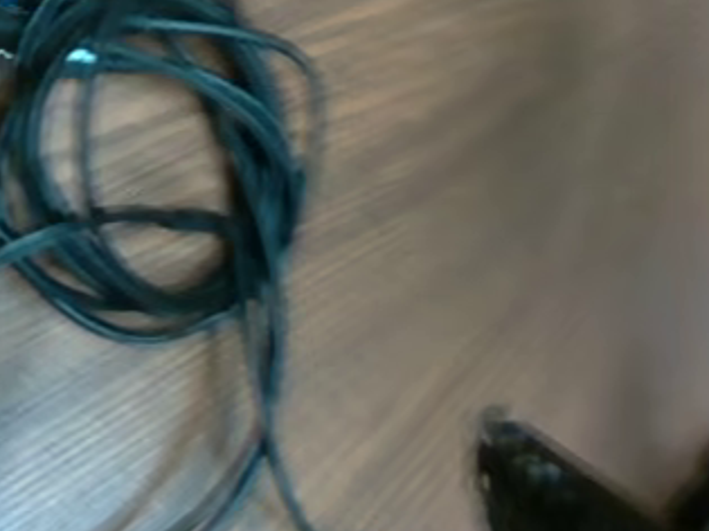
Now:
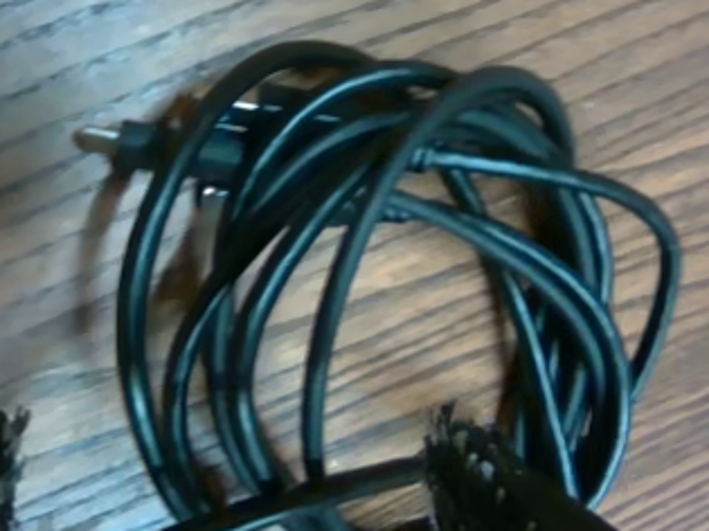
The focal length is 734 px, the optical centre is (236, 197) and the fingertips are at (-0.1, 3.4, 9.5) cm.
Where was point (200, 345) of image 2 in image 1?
[2, 146]
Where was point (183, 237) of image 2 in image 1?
out of view
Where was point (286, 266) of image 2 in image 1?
[53, 89]
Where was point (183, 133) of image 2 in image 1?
out of view
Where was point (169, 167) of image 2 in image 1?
out of view
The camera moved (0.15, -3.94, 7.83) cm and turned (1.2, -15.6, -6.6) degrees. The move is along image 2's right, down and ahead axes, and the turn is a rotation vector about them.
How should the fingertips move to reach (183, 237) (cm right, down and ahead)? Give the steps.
Same point in image 1: out of view, so can't triangulate
Depth: about 14.7 cm
Right of the camera = (x - centre x) * depth / focal length = (183 - 236) * 14.7 / 734 = -1.1 cm
Down from the camera = (y - centre y) * depth / focal length = (237 - 197) * 14.7 / 734 = 0.8 cm
From the fingertips = (right, down, depth) - fingertips = (-1.1, 0.8, 14.7) - (-0.1, 3.4, 9.5) = (-1.0, -2.6, 5.2) cm
Between the fingers? no
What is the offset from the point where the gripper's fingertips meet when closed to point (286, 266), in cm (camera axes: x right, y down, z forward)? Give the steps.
Same point in image 1: (53, 89)
Lens distortion: small
Corrected for the turn = (53, 89) rotated by (-1.2, 15.6, 6.6) degrees = (269, 99)
Disparity in y = 99 - 266 = -167 px
Pixels from centre = 99 - 197 = -98 px
Depth = (focal length * move down - pixels from centre * move ahead) / disparity = (734 * (-3.94) - (-98) * 7.83) / (-167) = (-2891.96 - (-767.34)) / (-167) = -2124.62 / (-167) = 12.7 cm
Right of the camera = (x - centre x) * depth / focal length = (286 - 236) * 12.7 / 734 = 0.9 cm
Down from the camera = (y - centre y) * depth / focal length = (266 - 197) * 12.7 / 734 = 1.2 cm
From the fingertips = (right, down, depth) - fingertips = (0.9, 1.2, 12.7) - (-0.1, 3.4, 9.5) = (1.0, -2.2, 3.2) cm
Between the fingers? no
